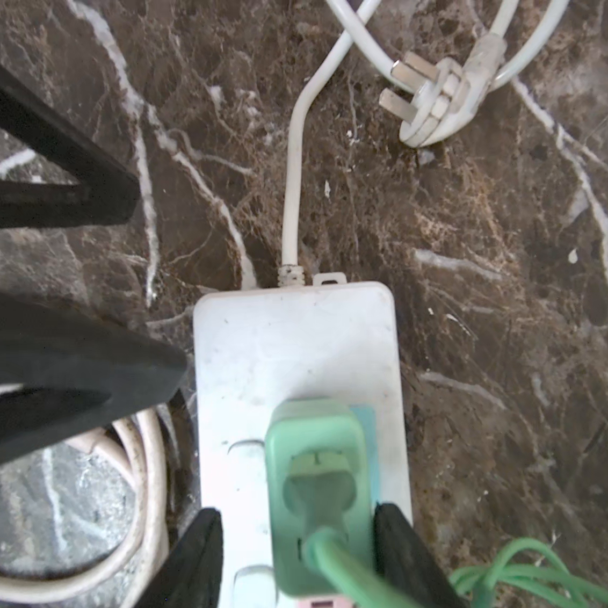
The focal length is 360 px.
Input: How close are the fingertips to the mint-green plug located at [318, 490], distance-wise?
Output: 1.9 cm
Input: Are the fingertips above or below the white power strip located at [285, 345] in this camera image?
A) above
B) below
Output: B
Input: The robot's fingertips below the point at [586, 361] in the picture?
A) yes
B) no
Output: A
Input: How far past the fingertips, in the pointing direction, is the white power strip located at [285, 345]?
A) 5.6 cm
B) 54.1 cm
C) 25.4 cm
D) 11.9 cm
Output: A
